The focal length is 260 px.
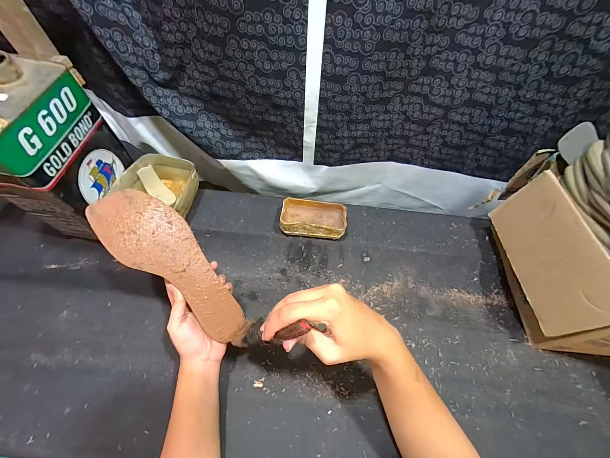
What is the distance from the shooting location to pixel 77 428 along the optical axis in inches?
13.53

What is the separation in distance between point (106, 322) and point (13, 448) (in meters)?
0.164

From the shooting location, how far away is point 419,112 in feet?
1.894

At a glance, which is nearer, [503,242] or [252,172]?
[503,242]

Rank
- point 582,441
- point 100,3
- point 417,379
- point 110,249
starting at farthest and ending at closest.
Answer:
point 100,3 > point 582,441 > point 110,249 > point 417,379

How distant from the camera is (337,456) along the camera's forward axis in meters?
0.337

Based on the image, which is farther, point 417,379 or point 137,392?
point 137,392

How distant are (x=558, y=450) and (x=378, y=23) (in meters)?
0.686

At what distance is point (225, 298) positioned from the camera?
0.347 metres

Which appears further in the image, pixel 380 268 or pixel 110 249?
pixel 380 268

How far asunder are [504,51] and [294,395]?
678 mm

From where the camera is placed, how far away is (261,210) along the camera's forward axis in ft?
1.773

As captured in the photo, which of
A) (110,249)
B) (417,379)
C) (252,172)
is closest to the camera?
(417,379)

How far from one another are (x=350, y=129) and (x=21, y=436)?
73.7cm

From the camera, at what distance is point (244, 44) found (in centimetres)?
45.9

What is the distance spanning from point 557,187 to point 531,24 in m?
0.277

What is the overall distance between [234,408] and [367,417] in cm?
18.8

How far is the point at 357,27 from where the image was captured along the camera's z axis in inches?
16.99

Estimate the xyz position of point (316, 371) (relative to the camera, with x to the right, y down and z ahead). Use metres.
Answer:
(0.018, 0.218, 0.393)

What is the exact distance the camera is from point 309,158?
66.9 centimetres

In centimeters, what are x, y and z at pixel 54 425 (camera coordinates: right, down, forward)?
(-33.4, 26.2, 34.2)

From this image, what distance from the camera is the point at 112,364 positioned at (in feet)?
1.260

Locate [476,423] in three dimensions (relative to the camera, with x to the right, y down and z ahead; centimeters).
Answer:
(24.5, 27.8, 36.6)
